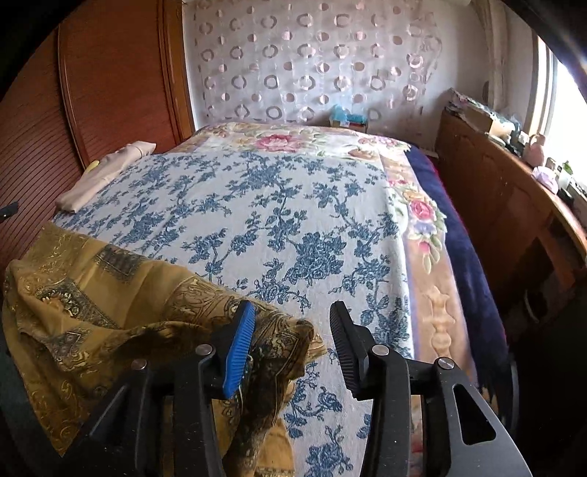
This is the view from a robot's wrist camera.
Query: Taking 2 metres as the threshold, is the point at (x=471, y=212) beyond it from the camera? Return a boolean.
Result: false
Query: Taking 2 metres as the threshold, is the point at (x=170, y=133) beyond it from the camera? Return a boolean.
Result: false
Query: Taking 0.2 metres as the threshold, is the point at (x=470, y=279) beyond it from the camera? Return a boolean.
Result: true
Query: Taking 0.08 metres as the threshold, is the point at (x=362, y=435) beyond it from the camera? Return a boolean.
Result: true
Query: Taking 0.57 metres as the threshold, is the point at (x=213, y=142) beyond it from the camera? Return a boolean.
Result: true
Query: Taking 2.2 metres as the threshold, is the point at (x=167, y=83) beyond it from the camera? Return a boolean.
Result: false
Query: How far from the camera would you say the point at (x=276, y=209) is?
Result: 0.301 metres
